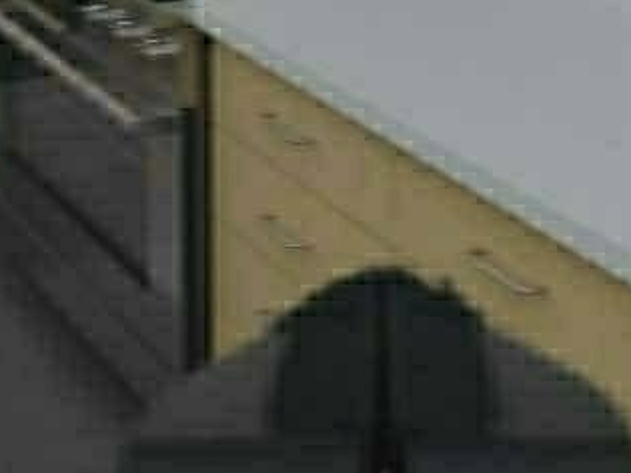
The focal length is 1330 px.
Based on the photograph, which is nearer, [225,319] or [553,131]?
[553,131]

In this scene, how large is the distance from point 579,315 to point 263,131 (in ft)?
1.796

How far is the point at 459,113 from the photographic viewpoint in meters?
1.427

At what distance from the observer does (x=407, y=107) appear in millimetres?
1438

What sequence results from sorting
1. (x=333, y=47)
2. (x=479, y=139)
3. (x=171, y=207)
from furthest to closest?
1. (x=171, y=207)
2. (x=333, y=47)
3. (x=479, y=139)

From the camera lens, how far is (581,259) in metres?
1.231

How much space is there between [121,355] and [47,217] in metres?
0.283

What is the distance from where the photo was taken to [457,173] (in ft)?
4.382

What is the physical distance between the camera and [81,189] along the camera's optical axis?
208.4cm

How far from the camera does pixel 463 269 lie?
1384mm

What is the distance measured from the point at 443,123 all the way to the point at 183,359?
0.684 m

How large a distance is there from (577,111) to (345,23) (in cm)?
36.5

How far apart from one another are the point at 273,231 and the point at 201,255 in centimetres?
19.0

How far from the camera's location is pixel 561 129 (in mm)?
1397

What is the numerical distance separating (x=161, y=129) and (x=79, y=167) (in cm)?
30.5

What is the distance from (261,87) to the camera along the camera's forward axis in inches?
64.15

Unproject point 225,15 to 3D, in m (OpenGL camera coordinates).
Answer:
(-0.112, 0.278, -1.685)

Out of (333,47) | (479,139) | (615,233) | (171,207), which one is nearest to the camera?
(615,233)

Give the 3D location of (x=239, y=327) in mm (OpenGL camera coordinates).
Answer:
(-103, -125, -1827)

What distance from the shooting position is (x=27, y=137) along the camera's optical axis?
2.226 m

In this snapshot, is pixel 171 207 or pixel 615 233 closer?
pixel 615 233

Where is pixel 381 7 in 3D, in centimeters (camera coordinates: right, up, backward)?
(8.7, 30.1, -174.6)
